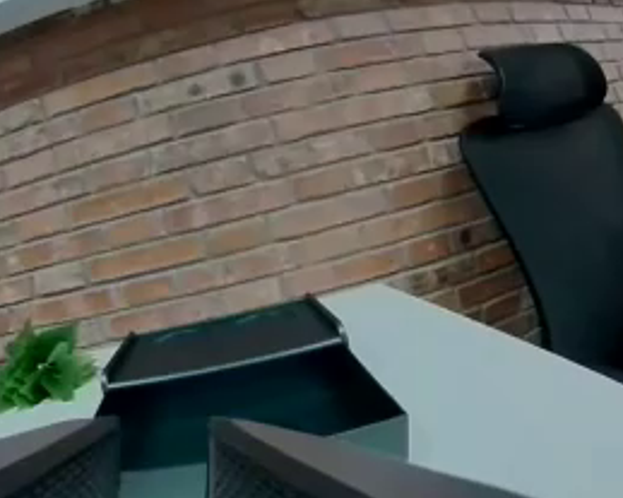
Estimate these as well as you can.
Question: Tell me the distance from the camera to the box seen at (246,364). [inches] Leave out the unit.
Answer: 12.9

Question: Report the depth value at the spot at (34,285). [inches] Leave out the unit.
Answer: 22.0

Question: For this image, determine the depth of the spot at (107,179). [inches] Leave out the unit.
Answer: 23.1

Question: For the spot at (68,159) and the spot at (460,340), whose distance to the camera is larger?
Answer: spot at (68,159)

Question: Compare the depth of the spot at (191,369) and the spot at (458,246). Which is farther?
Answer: spot at (458,246)

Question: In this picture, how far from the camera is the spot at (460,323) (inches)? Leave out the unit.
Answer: 19.4

